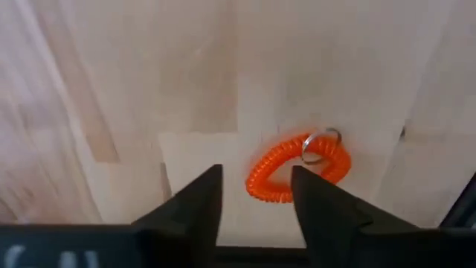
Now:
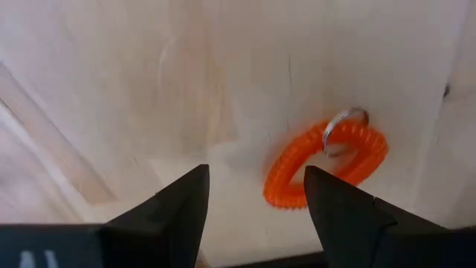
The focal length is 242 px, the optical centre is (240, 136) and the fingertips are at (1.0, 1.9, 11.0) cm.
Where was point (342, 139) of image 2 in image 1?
[317, 151]
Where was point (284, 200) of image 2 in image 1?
[260, 191]
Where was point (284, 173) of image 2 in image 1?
[266, 168]
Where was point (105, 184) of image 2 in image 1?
[115, 146]
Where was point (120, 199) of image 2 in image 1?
[122, 163]
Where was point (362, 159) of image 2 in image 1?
[330, 170]
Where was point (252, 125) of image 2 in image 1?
[251, 123]
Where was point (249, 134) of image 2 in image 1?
[247, 130]
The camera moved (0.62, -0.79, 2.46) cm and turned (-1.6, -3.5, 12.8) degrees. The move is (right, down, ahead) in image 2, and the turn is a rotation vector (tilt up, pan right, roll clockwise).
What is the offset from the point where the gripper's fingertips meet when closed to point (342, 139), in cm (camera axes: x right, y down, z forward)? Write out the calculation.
In image 1: (317, 151)
Lens distortion: small
Without the rotation = (317, 151) rotated by (1.6, 3.5, -12.8) degrees = (334, 125)
Shift in y = 125 - 139 = -14 px
Pixels from centre = 125 - 136 = -11 px
Depth = (focal length × move down - pixels from centre × move ahead) / shift = (242 × (-0.79) - (-11) × 2.46) / (-14) = (-191.18 - (-27.06)) / (-14) = -164.12 / (-14) = 11.7 cm
Right of the camera = (x - centre x) × depth / focal length = (342 - 240) × 11.7 / 242 = 4.9 cm
Down from the camera = (y - centre y) × depth / focal length = (139 - 136) × 11.7 / 242 = 0.1 cm
Offset = (right, down, depth) - fingertips = (4.9, 0.1, 11.7) - (1.0, 1.9, 11.0) = (3.9, -1.8, 0.7) cm
Would closing now pinch that exact spot? maybe
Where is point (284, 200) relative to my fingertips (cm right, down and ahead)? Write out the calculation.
In image 1: (260, 191)
Lens distortion: small
Without the rotation = (260, 191) rotated by (1.6, 3.5, -12.8) degrees = (286, 177)
Shift in y = 177 - 200 = -23 px
Pixels from centre = 177 - 136 = 41 px
Depth = (focal length × move down - pixels from centre × move ahead) / shift = (242 × (-0.79) - 41 × 2.46) / (-23) = (-191.18 - 100.86) / (-23) = -292.04 / (-23) = 12.7 cm
Right of the camera = (x - centre x) × depth / focal length = (284 - 240) × 12.7 / 242 = 2.3 cm
Down from the camera = (y - centre y) × depth / focal length = (200 - 136) × 12.7 / 242 = 3.4 cm
Offset = (right, down, depth) - fingertips = (2.3, 3.4, 12.7) - (1.0, 1.9, 11.0) = (1.3, 1.5, 1.7) cm
Would closing now pinch that exact spot? no
